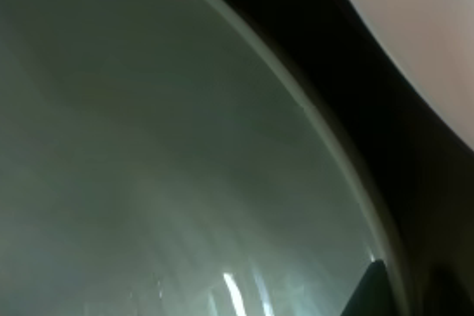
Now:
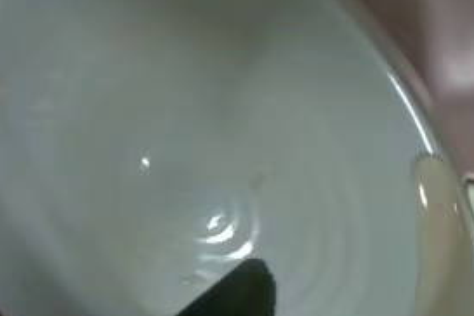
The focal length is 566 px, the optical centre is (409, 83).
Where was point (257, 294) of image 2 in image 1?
on the gripper
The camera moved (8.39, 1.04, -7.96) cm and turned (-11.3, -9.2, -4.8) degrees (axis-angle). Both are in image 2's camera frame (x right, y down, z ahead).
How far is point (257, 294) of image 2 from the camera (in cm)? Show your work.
Same point in image 1: it moves with the camera, so can't triangulate
Depth ≈ 8.8 cm
